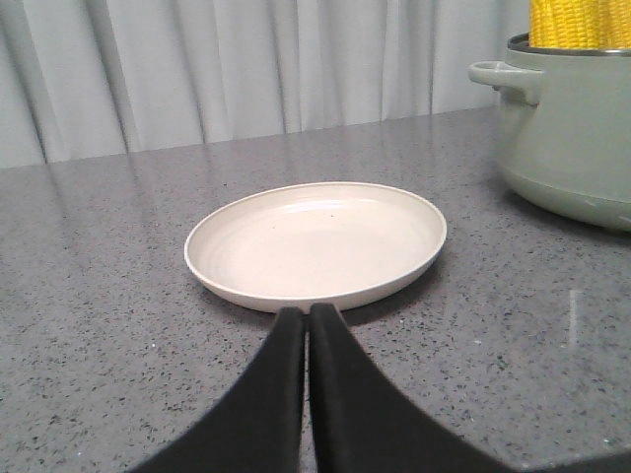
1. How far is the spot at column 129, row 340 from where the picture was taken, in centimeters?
29.7 centimetres
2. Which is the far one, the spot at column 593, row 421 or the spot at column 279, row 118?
the spot at column 279, row 118
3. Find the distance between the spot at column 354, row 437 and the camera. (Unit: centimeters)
6.5 centimetres
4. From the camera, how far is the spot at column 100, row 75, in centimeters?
70.7 centimetres
